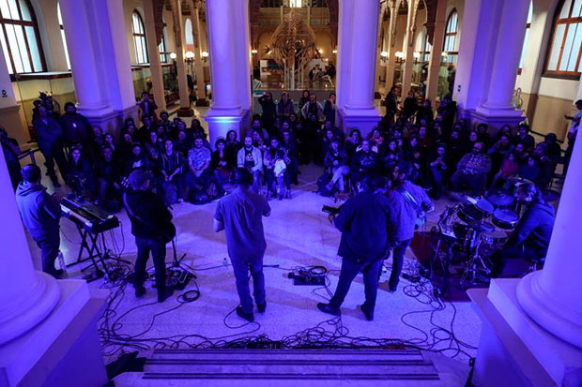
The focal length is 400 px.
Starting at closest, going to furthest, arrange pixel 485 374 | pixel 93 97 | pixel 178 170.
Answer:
pixel 485 374 < pixel 178 170 < pixel 93 97

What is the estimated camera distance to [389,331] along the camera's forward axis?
4.32m

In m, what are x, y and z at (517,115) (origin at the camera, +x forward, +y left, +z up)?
(9.48, -5.39, 1.85)

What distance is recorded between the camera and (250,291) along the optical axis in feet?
15.6

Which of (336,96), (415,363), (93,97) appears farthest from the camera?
(336,96)

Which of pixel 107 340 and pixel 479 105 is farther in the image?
pixel 479 105

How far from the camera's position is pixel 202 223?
6.95m

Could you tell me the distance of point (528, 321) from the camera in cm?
230

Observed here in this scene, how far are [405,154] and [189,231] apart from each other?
4.39 meters

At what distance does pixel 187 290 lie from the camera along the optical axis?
506 centimetres

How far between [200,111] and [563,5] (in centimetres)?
1446

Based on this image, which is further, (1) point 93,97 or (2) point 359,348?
(1) point 93,97

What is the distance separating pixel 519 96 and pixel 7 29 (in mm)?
17479

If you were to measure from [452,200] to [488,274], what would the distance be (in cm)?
301

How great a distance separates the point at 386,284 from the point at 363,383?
238 centimetres

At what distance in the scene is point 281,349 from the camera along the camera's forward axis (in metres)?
3.56

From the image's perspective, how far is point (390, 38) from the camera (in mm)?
22734

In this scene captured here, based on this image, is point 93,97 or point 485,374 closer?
point 485,374

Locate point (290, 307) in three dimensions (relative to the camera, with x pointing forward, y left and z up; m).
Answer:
(4.71, 0.01, -1.35)

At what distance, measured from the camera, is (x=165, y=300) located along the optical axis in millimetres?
4855

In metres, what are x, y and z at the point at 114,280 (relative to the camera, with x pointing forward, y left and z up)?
(5.23, 2.31, -1.15)

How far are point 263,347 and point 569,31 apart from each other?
1371cm

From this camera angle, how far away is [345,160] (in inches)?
319
